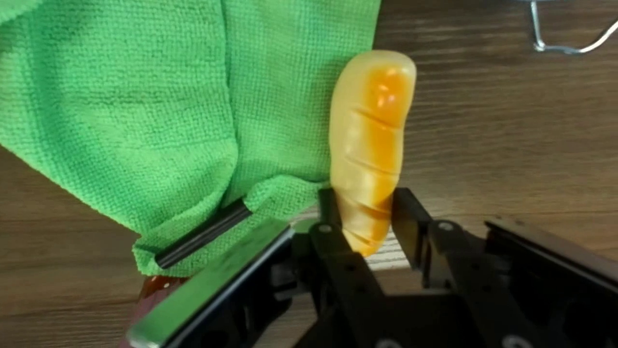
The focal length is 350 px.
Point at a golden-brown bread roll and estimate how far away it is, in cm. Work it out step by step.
Position in the image: (372, 130)
Edge pixels: (329, 146), (402, 158)
Size in pixels = √((402 − 329)² + (158 − 146)²) = 74 px
Actual size ≈ 3.1 cm
Depth = focal length × actual size ÷ size in pixels = 350 × 3.1 ÷ 74 = 14.7 cm
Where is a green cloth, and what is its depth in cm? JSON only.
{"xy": [159, 96], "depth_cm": 15.0}
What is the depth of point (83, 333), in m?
0.23
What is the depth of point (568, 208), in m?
0.19
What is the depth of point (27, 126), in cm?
13.9
